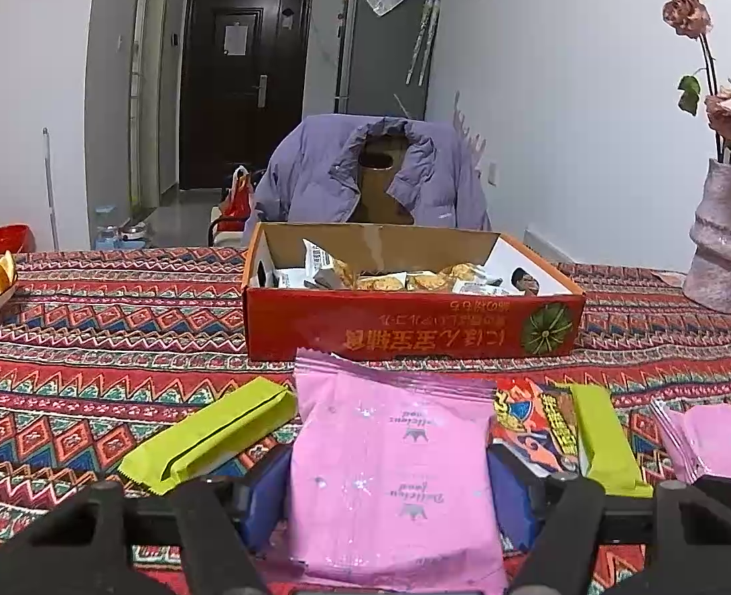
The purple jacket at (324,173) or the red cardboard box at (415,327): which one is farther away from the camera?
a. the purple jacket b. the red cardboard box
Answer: a
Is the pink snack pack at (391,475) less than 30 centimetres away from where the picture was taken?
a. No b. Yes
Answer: b
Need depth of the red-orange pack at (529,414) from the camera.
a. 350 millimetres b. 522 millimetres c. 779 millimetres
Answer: a
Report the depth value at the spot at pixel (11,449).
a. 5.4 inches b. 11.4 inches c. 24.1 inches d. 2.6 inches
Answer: b
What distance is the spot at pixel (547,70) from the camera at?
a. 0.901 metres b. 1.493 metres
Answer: b
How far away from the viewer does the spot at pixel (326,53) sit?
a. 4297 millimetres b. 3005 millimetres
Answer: a
